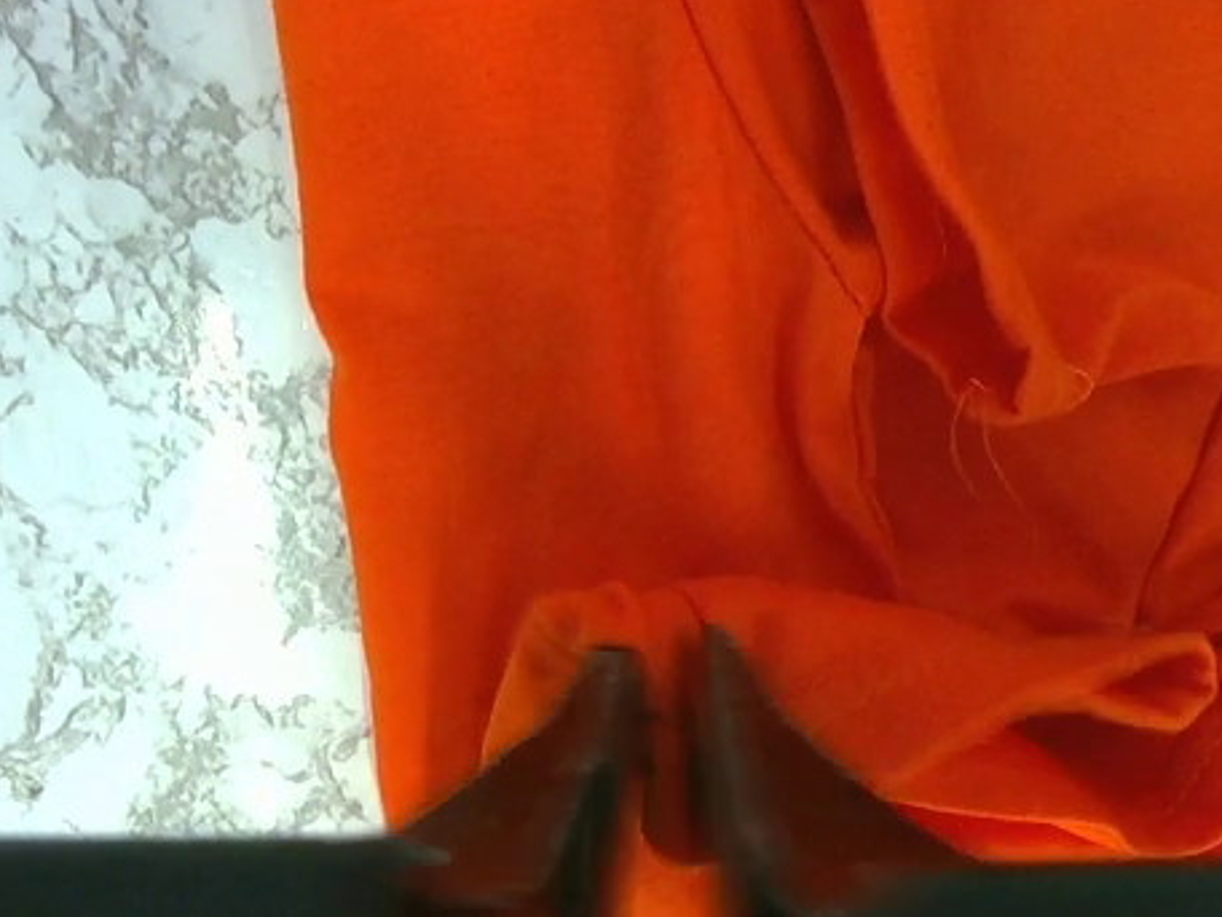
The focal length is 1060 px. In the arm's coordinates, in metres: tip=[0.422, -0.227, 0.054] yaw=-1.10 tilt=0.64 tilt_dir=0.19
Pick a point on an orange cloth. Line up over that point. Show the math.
Orange cloth: pixel (968, 293)
Spot straight below the gripper: (665, 658)
Offset right in the image ≈ 0.051 m
Offset up in the image ≈ 0.049 m
Image right, in the arm's axes = (cos(yaw), sin(yaw)) = (cos(-1.10), sin(-1.10)) = (0.454, -0.891)
Image up, in the arm's axes = (-sin(yaw), cos(yaw)) = (0.891, 0.454)
Move = offset right * image right + offset up * image up = 0.051 * (0.454, -0.891) + 0.049 * (0.891, 0.454) = (0.067, -0.023) m
Goal = tip + move = (0.422, -0.227) + (0.067, -0.023) = (0.489, -0.250) m
Length of the move = sqrt(0.067^2 + (-0.023)^2) = 0.071 m
Already lined up (within 0.02 m)? 0.071 >= 0.02, so no
